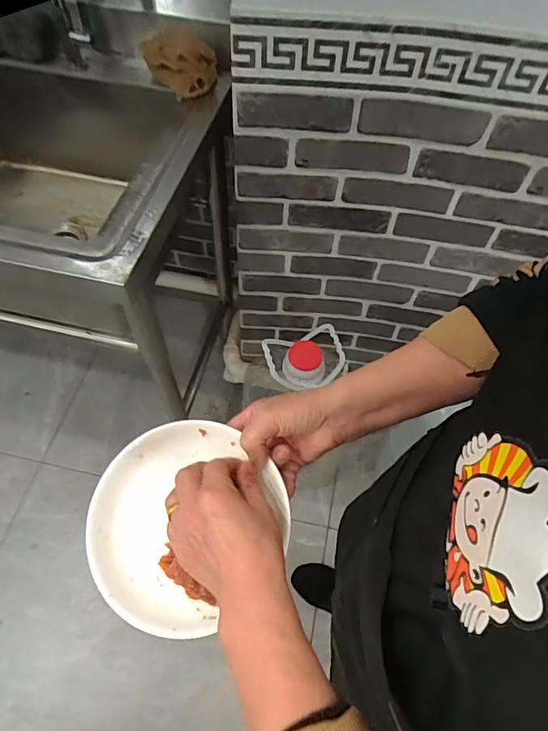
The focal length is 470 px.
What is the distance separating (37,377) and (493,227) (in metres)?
1.371

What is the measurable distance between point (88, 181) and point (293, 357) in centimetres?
74.8

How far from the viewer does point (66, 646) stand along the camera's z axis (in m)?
1.069

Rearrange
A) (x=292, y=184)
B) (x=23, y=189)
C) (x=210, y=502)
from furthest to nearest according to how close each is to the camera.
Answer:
1. (x=23, y=189)
2. (x=292, y=184)
3. (x=210, y=502)

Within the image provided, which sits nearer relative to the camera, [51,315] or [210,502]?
[210,502]

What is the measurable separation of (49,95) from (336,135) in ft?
2.251

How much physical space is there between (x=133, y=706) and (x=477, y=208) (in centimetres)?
123.4

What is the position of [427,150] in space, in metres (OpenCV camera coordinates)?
(0.255, -0.358, 0.776)

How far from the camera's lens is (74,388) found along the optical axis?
1491 millimetres

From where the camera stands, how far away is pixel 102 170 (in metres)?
1.191

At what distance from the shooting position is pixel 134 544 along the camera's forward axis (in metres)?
0.421

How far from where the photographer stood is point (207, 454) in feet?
1.467

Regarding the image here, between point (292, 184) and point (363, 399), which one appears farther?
point (292, 184)

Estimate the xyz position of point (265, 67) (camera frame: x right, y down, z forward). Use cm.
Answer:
(-1.4, -47.6, 74.6)

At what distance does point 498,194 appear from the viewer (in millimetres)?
809

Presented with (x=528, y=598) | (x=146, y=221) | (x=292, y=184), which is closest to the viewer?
(x=528, y=598)

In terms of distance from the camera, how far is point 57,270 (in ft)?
2.077

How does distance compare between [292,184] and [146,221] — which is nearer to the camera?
[146,221]

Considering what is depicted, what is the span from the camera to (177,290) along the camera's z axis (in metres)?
1.570

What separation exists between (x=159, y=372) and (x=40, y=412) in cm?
70.3

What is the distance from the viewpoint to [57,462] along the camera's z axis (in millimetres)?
1318

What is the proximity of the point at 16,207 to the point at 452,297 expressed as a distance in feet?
3.514

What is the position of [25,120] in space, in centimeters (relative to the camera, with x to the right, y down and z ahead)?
(-58.2, -57.5, 109.4)
